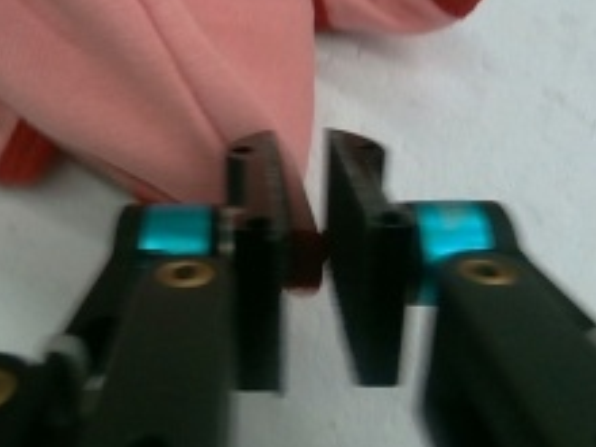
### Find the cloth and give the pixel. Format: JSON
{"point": [77, 9]}

